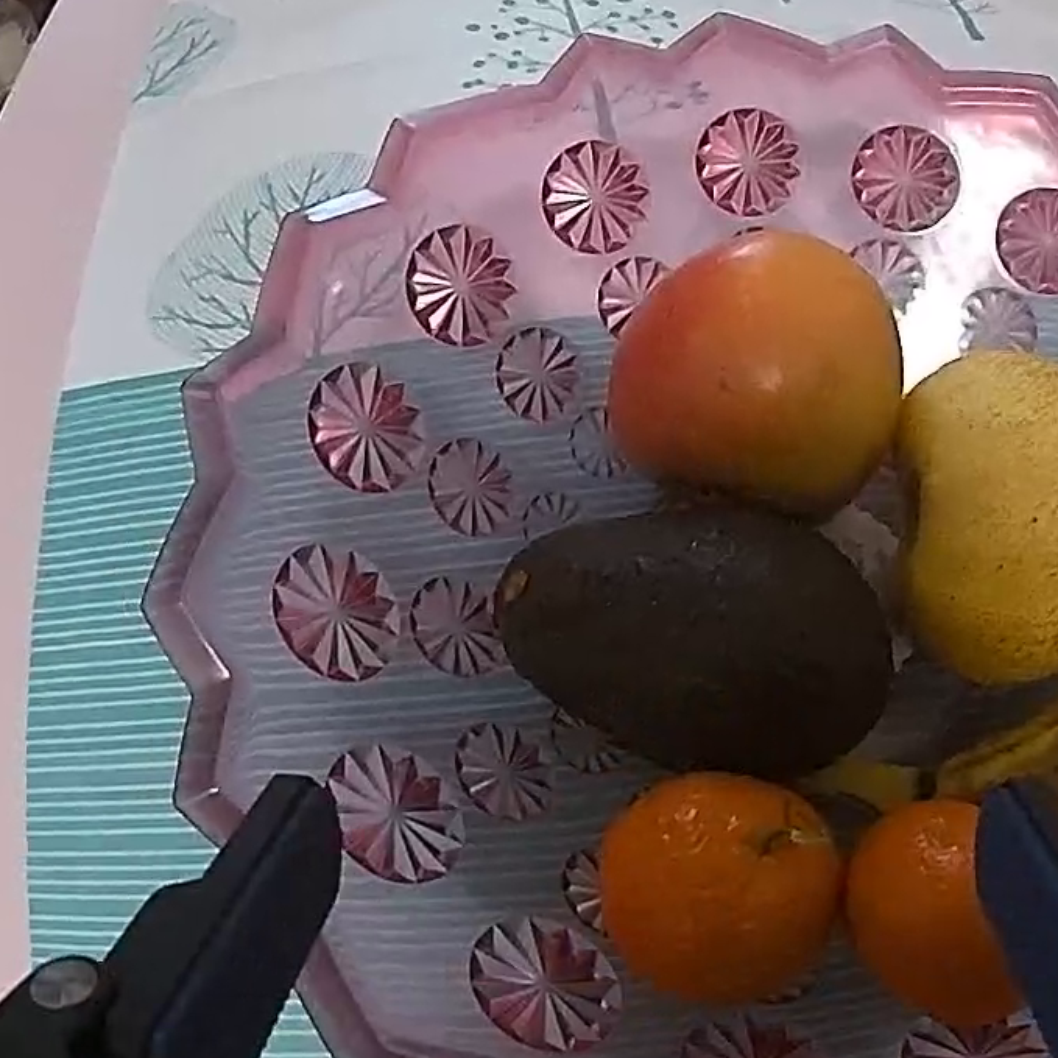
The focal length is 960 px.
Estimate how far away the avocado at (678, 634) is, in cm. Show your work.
Physical size ≈ 8.0 cm
Opposite edges: (497, 619), (890, 652)
Size in the image = √((890 − 497)² + (652 − 619)²) = 394 px
Depth = focal length × physical size / size in the image = 960 × 8.0 / 394 = 19.5 cm
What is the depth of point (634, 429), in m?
0.202
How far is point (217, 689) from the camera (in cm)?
16.1
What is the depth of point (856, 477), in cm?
19.9
